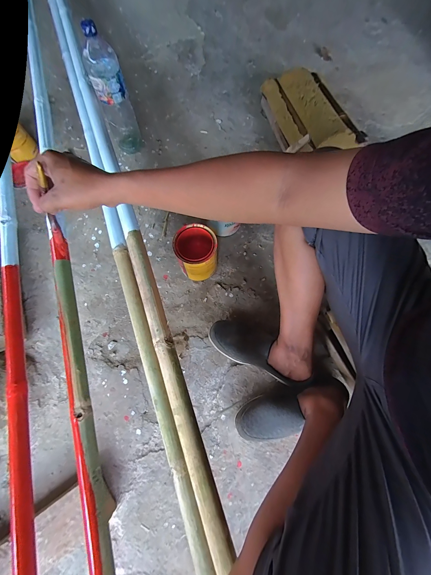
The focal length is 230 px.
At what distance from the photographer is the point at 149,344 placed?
0.451 meters

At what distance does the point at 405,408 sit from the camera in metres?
0.280

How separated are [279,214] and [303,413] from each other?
440 millimetres

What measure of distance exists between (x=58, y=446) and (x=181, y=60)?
1.379 metres

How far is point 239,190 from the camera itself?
0.295 m

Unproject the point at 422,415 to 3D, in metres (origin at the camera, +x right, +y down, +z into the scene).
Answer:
(0.222, 0.137, 0.251)

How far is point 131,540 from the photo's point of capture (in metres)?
0.514

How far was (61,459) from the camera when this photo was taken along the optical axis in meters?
0.551

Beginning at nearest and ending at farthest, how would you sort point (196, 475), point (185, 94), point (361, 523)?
point (361, 523)
point (196, 475)
point (185, 94)

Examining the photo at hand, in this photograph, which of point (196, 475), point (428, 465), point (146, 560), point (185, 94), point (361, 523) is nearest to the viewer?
point (428, 465)

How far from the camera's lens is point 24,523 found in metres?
0.350

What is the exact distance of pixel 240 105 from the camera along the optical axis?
2.829 feet

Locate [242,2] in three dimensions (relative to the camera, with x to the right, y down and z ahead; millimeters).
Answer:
(117, -1211, 994)

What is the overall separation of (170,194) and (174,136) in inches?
25.91

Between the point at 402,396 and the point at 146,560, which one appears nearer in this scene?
the point at 402,396

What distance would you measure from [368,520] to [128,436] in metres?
0.496

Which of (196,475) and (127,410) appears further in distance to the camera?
(127,410)

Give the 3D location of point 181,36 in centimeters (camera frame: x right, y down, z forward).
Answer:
(-14.3, -104.1, 97.2)

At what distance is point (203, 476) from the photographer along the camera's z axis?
1.192 ft

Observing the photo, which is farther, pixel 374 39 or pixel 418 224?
pixel 374 39

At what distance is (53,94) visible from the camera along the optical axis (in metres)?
0.890

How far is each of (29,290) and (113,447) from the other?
1.566 feet

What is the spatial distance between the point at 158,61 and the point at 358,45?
32.10 inches
